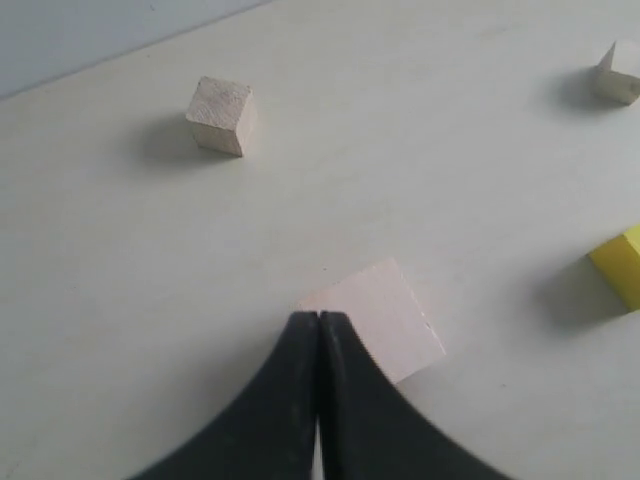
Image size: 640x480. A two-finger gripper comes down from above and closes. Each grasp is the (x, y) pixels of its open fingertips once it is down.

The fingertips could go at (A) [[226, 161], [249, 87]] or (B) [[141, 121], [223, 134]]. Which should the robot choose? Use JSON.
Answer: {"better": "A", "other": "finger_hits_object"}

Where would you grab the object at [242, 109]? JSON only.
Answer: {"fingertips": [[183, 116], [264, 130]]}

